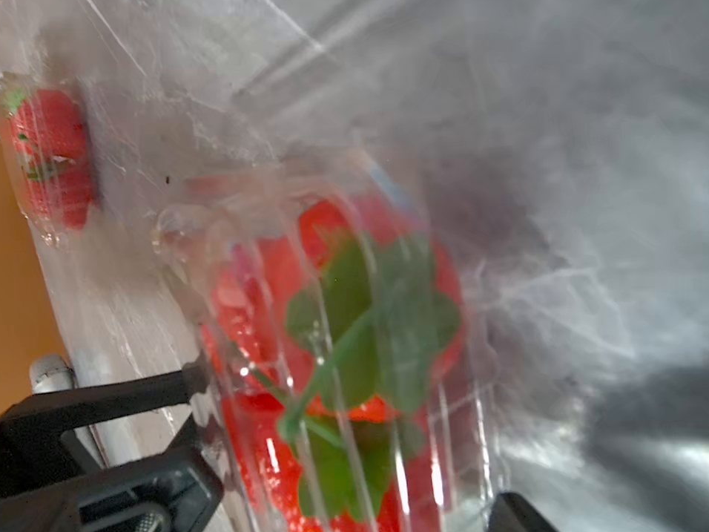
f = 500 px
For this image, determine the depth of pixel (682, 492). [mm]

96 millimetres

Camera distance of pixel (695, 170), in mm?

80 millimetres

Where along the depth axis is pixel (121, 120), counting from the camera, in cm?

24.8 centimetres

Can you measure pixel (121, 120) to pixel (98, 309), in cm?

21.3 centimetres

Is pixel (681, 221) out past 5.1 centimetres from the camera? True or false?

true

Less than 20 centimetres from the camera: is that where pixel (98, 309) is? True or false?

false

